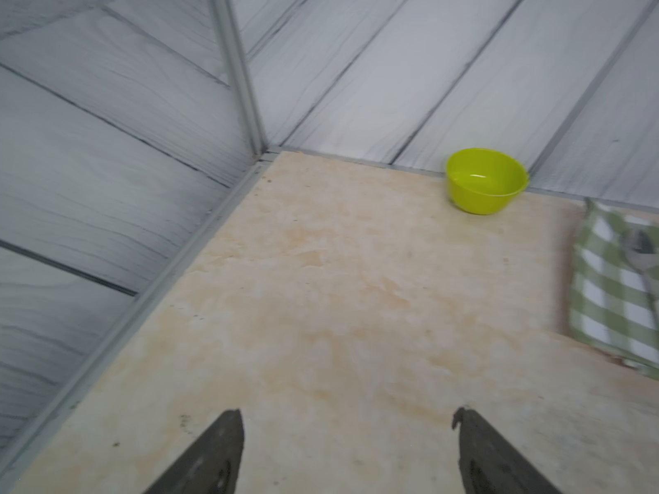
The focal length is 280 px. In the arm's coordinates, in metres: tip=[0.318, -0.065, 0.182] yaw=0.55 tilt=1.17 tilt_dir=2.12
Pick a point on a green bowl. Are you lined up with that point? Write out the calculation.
Green bowl: pixel (487, 180)
Going straight down, the gripper lands at: (340, 473)
Gap right in the image: about 0.228 m
Gap up in the image: about 0.348 m
Image right, in the arm's axes = (cos(yaw), sin(yaw)) = (cos(0.55), sin(0.55)) = (0.853, 0.523)
Image up, in the arm's axes = (-sin(yaw), cos(yaw)) = (-0.523, 0.853)
Move = gap right * image right + gap up * image up = 0.228 * (0.853, 0.523) + 0.348 * (-0.523, 0.853) = (0.012, 0.416) m
Goal = tip + move = (0.318, -0.065) + (0.012, 0.416) = (0.330, 0.351) m
Distance to move = sqrt(0.012^2 + 0.416^2) = 0.416 m
Lined up (within 0.02 m)? 0.416 >= 0.02, so no
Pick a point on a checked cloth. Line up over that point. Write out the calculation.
Checked cloth: pixel (620, 291)
Going straight down, the gripper lands at: (340, 473)
Gap right in the image: about 0.308 m
Gap up in the image: about 0.151 m
Image right, in the arm's axes = (cos(yaw), sin(yaw)) = (cos(0.55), sin(0.55)) = (0.853, 0.523)
Image up, in the arm's axes = (-sin(yaw), cos(yaw)) = (-0.523, 0.853)
Move = gap right * image right + gap up * image up = 0.308 * (0.853, 0.523) + 0.151 * (-0.523, 0.853) = (0.184, 0.290) m
Goal = tip + move = (0.318, -0.065) + (0.184, 0.290) = (0.502, 0.225) m
Distance to move = sqrt(0.184^2 + 0.290^2) = 0.343 m
Lined up before the move (within 0.02 m)? 0.343 >= 0.02, so no
